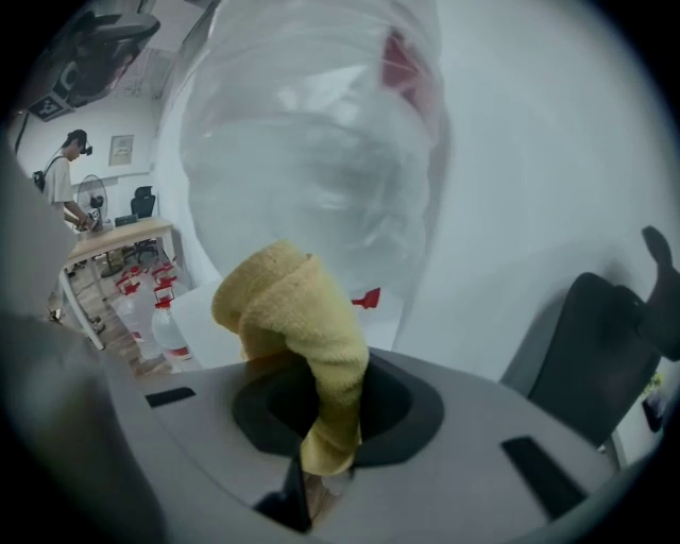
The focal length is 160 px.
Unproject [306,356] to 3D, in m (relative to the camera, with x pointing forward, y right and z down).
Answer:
(0.075, -0.019, 0.044)

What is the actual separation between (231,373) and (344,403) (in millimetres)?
64

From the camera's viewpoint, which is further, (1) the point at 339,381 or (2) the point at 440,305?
(2) the point at 440,305

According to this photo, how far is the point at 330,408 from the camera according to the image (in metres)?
0.08

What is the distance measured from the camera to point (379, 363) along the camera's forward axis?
0.08 metres

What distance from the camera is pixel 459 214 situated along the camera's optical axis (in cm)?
21.6

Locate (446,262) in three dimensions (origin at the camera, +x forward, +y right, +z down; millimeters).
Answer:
(245, 174, -12)

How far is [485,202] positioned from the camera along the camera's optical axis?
19.3 centimetres

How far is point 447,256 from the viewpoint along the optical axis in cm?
24.1

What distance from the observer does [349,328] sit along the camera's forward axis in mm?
77

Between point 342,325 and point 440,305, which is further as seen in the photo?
point 440,305

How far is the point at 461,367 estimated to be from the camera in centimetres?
26.8

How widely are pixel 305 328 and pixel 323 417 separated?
7.1 centimetres

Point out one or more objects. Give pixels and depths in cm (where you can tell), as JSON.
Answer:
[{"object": "yellow cloth", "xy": [303, 339], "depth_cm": 7.1}, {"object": "bottle", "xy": [307, 138]}]

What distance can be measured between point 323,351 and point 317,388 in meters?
0.03

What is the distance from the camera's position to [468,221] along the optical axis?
21.3 cm

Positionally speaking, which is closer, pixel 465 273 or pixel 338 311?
pixel 338 311

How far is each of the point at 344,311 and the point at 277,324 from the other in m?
0.03
